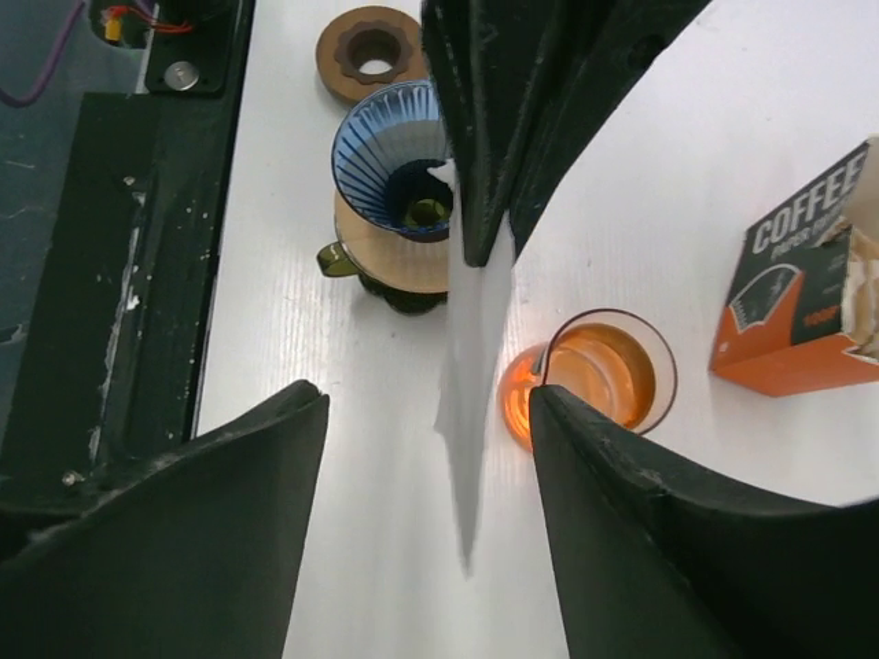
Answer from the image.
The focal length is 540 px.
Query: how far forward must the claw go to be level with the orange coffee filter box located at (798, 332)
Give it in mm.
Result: I'd say 124 mm.
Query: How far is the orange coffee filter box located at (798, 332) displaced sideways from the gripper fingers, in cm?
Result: About 22.2 cm to the right, I think.
